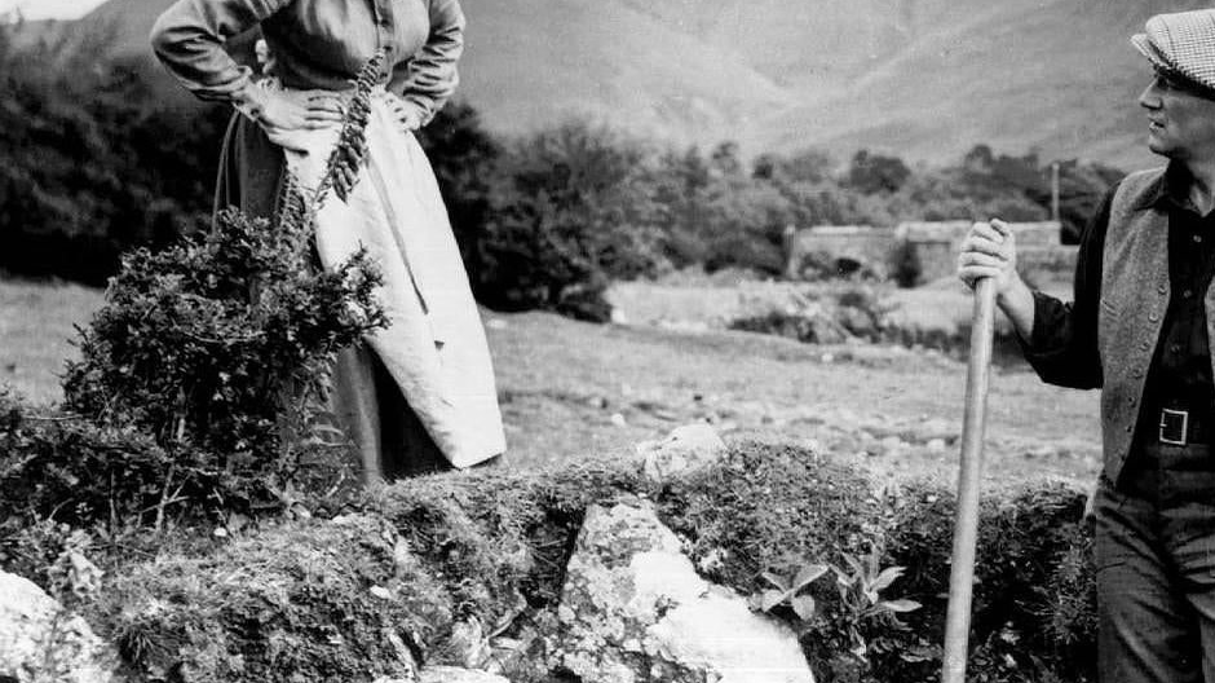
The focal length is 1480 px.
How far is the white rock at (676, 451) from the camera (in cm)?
362.7
